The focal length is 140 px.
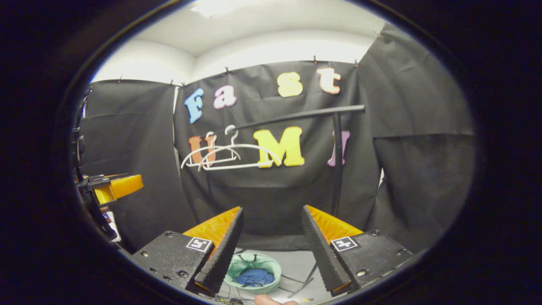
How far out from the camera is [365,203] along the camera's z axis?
2.936 ft

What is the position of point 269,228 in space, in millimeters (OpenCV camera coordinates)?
(-32, 803, 1142)

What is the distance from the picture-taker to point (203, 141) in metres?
1.029

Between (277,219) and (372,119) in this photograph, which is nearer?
(372,119)

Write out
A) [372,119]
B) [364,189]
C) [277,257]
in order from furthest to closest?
[277,257] → [364,189] → [372,119]

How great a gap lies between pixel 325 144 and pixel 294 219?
0.782m

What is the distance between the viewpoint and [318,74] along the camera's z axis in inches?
34.36

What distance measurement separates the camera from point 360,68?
29.25 inches

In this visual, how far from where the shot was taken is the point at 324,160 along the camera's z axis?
36.29 inches

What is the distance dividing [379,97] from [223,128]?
122.9 centimetres

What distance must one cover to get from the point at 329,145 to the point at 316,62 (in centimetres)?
85.3

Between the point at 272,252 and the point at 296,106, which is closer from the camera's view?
the point at 296,106

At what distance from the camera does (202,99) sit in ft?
3.260

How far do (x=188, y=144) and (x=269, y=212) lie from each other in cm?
96.5

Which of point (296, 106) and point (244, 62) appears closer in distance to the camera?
point (296, 106)

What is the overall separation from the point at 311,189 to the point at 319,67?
3.819ft

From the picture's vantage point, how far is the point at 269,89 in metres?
0.944

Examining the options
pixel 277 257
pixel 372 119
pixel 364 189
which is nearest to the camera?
pixel 372 119

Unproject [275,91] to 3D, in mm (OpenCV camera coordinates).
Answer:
(20, -561, 941)

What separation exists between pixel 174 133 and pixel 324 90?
133.1 centimetres

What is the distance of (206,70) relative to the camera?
1.327m

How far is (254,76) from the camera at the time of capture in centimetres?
95.0

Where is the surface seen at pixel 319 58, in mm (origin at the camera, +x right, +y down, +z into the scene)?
(428, -1010, 879)
